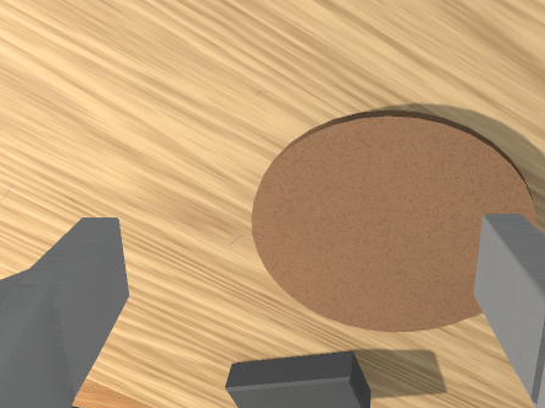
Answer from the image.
| distance from camera to the coaster @ 384,218 (metres) | 0.204 |
| d(the block @ 300,388, the coaster @ 384,218) (metres) | 0.093 |
| viewer distance to the block @ 300,388 (metres) | 0.253 |
| depth to the surface at 28,173 (metres) | 0.227 |
| range the surface at 469,108 to the surface at 535,78 (metres) | 0.020 |
| more distant: the surface at 271,350 or the surface at 459,227 | surface at 271,350 |
| camera-to-surface at 535,78 distance (metres) | 0.169 |
